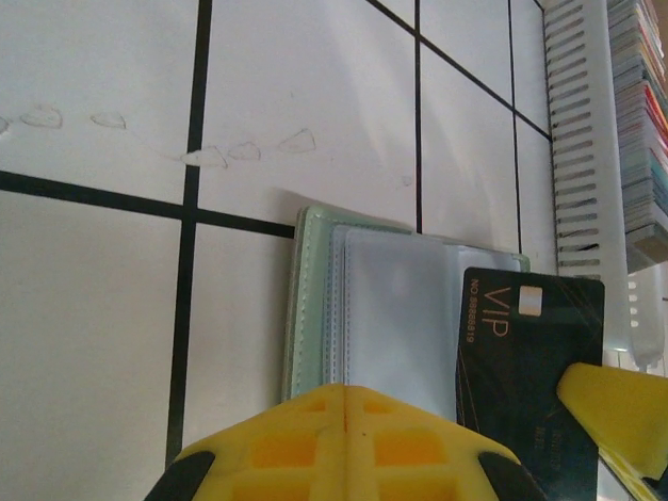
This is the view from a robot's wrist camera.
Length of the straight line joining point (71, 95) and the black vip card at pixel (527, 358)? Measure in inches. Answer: 6.6
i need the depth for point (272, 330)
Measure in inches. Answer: 4.8
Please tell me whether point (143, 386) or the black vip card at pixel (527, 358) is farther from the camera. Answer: black vip card at pixel (527, 358)
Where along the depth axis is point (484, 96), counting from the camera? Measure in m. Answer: 0.230
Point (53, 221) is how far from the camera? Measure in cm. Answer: 8.7
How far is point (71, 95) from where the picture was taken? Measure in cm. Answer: 9.1
